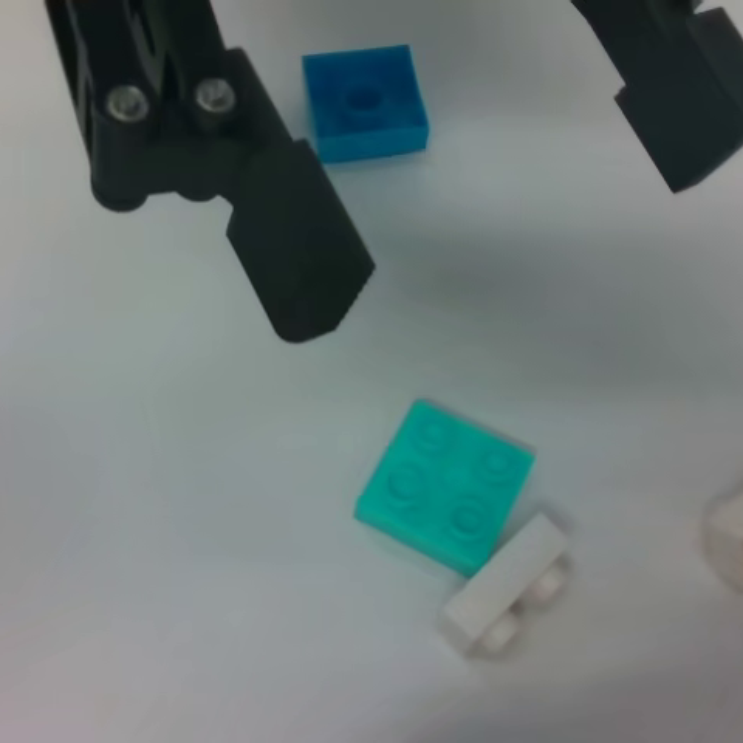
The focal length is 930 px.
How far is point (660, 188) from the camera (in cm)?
26.3
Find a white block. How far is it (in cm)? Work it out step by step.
Position in the image: (525, 568)
Edges: (454, 646), (562, 535)
Apparent size = √((562 - 454)² + (646 - 535)²) = 155 px
True size ≈ 3.4 cm
Distance from the camera = focal length × true size / apparent size = 930 × 3.4 / 155 = 20.4 cm
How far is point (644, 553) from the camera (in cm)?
21.6
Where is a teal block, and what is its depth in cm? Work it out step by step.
Position in the image: (449, 479)
Edges: (385, 454), (507, 517)
Apparent size = √((507 - 385)² + (517 - 454)²) = 137 px
True size ≈ 3.1 cm
Distance from the camera = focal length × true size / apparent size = 930 × 3.1 / 137 = 21.0 cm
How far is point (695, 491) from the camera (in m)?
0.223
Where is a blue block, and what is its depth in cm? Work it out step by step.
Position in the image: (366, 104)
Edges: (312, 111), (420, 94)
Apparent size = √((420 - 312)² + (111 - 94)²) = 109 px
True size ≈ 3.1 cm
Distance from the camera = focal length × true size / apparent size = 930 × 3.1 / 109 = 26.4 cm
